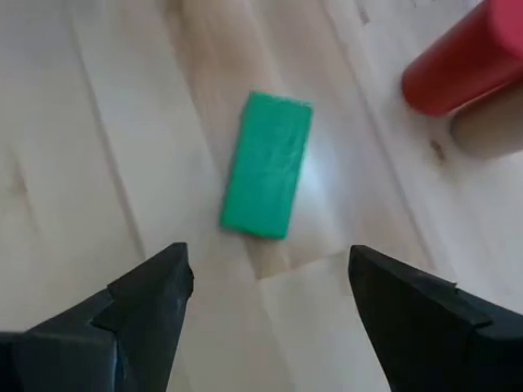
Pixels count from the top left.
(1) Would a line sliding down from the top of the photo reach the red block seen at (510, 37) before the green block seen at (263, 179)?
1: yes
2: no
Solution: 1
(2) Were the green block seen at (263, 179) and the red block seen at (510, 37) swapped, would the camera then see the green block seen at (263, 179) to the left or right of the red block seen at (510, 37)?
1: right
2: left
Solution: 1
(3) A person stands opposite the camera, facing it. Is 'reach left from the red block seen at (510, 37)' the right advice for getting the green block seen at (263, 179)?
1: no
2: yes
Solution: 1
